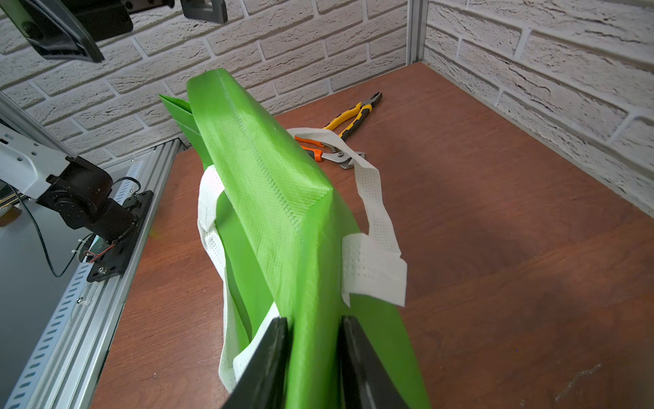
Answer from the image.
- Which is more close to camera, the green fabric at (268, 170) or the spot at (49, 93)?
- The green fabric at (268, 170).
